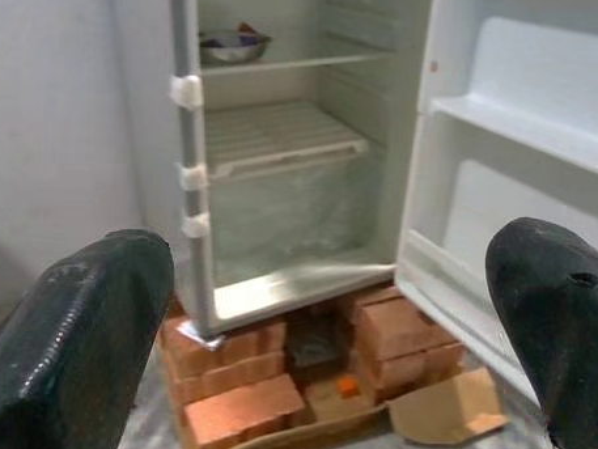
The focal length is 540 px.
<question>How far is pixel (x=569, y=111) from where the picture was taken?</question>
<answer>~652 millimeters</answer>
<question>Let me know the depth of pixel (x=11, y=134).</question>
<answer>~1008 millimeters</answer>
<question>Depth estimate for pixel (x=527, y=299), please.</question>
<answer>~87 millimeters</answer>
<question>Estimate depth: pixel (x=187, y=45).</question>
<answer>~657 millimeters</answer>
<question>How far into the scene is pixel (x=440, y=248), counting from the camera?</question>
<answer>~872 millimeters</answer>
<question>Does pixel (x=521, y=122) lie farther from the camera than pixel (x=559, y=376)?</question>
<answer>yes</answer>
